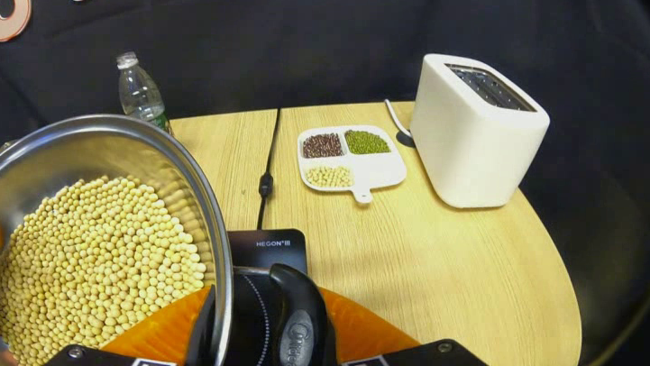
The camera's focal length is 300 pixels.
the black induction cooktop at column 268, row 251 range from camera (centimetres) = 28.0
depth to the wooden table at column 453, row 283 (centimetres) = 30.5
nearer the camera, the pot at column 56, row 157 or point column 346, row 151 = pot at column 56, row 157
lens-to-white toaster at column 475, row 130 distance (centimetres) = 30.7
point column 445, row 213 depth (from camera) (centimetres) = 39.2
